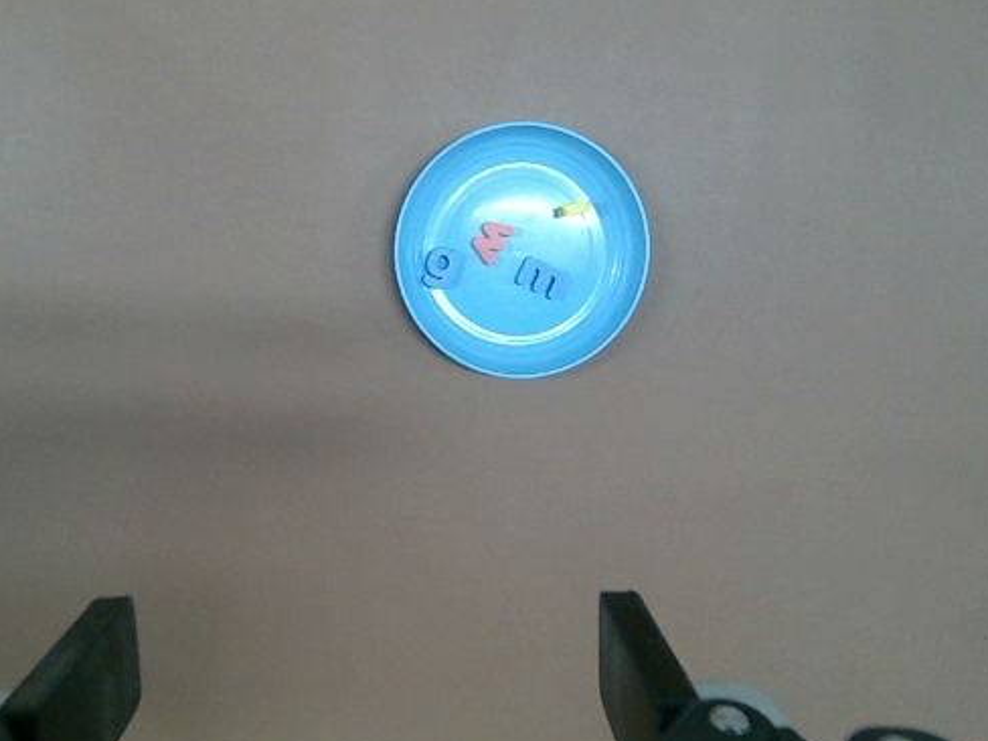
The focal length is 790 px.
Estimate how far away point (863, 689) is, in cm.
67.3
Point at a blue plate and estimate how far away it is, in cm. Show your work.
Pixel: (523, 235)
Opposite edges: (395, 251), (648, 251)
Size in pixels = 648 - 395 = 253 px
Physical size ≈ 19.6 cm
Depth = focal length * physical size / size in pixels = 790 * 19.6 / 253 = 61.2 cm
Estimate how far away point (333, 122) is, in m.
0.617
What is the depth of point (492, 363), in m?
0.621
